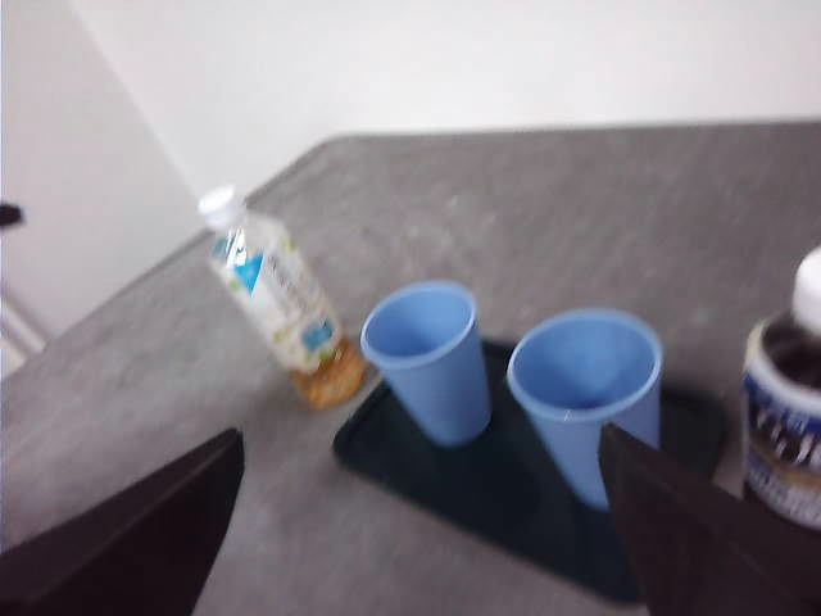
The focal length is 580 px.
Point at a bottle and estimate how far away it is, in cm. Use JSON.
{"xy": [258, 262], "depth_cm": 43.7}
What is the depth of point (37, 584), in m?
0.069
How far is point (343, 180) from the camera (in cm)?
90.1
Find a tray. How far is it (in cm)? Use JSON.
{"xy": [497, 487], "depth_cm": 40.2}
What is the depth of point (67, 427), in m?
0.631
